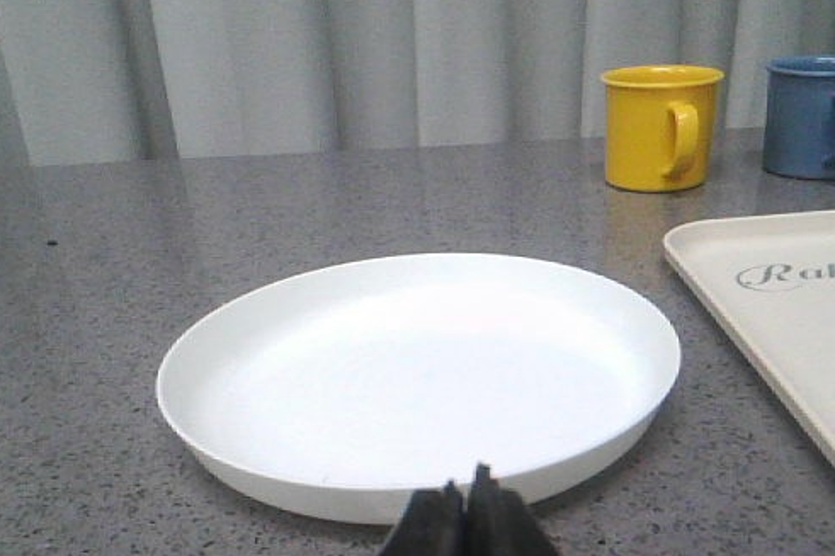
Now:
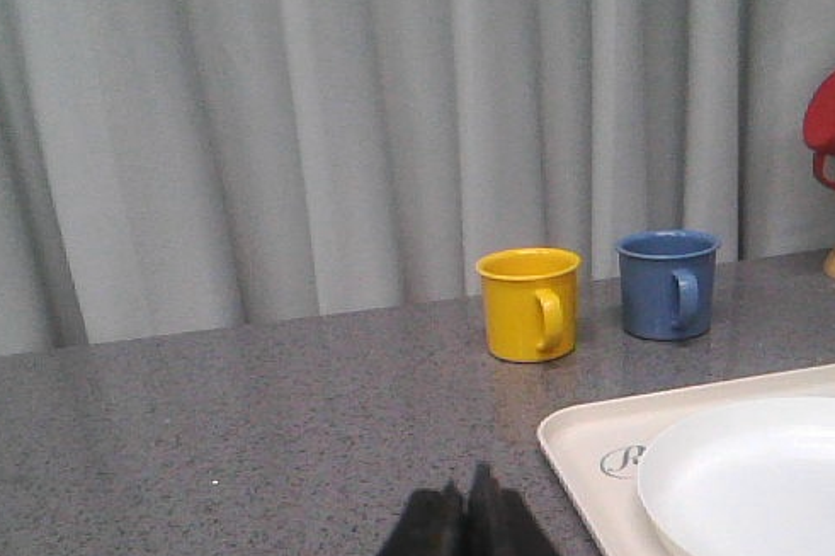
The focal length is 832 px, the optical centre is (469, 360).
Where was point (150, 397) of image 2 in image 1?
[236, 201]
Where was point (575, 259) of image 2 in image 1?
[718, 73]
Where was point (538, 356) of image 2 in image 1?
[662, 184]
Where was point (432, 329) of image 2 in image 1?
[541, 162]
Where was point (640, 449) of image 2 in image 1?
[785, 267]
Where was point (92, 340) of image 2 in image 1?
[183, 155]
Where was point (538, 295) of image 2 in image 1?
[672, 106]
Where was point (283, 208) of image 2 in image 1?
[388, 21]
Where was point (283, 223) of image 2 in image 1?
[387, 39]
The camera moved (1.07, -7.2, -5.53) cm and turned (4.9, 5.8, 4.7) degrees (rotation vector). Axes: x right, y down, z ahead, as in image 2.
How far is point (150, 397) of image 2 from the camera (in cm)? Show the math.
Same point in image 1: (236, 201)
Lens distortion: small
Without the rotation = (236, 201) rotated by (-4.9, -5.8, -4.7) degrees = (136, 293)
Shift in y = 293 - 397 = -104 px
Pixels from centre = 293 - 360 = -67 px
Depth = (focal length * move down - pixels from centre * move ahead) / shift = (832 * (-7.2) - (-67) * (-5.53)) / (-104) = (-5990.4 - 370.51) / (-104) = -6360.91 / (-104) = 61.2 cm
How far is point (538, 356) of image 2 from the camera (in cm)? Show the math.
Same point in image 1: (662, 184)
Lens distortion: small
Without the rotation = (662, 184) rotated by (-4.9, -5.8, -4.7) degrees = (561, 248)
Shift in y = 248 - 356 = -108 px
Pixels from centre = 248 - 360 = -112 px
Depth = (focal length * move down - pixels from centre * move ahead) / shift = (832 * (-7.2) - (-112) * (-5.53)) / (-108) = (-5990.4 - 619.36) / (-108) = -6609.76 / (-108) = 61.2 cm
